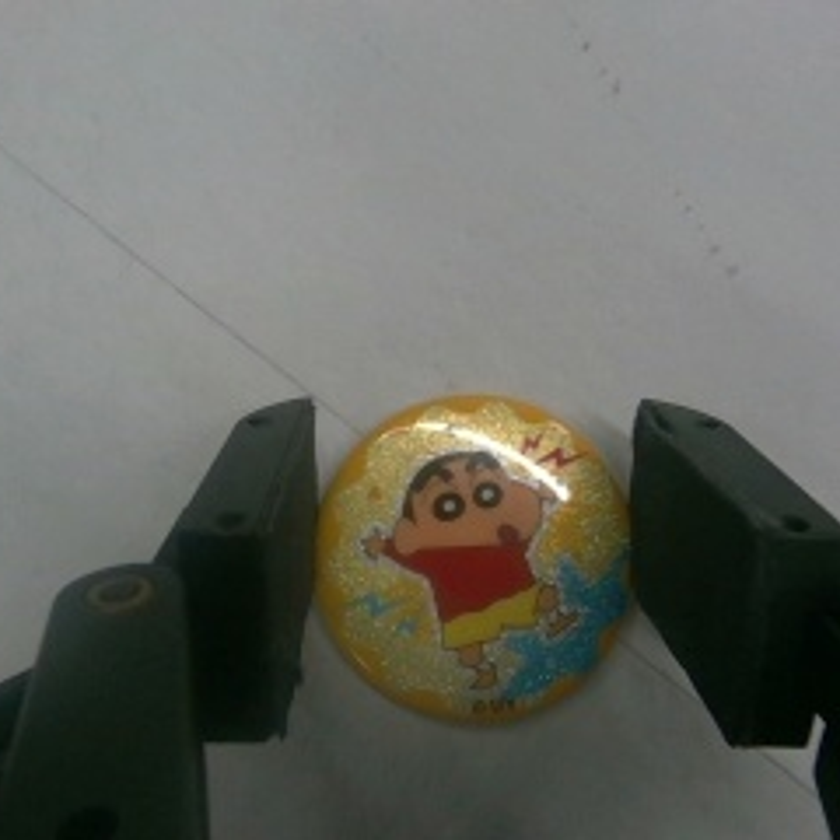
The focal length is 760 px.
From this photo, how wide is the round yellow glittery badge (inches)?
Answer: 1.4
Estimate how far from the lens the round yellow glittery badge is. Use inches.
Answer: 3.4
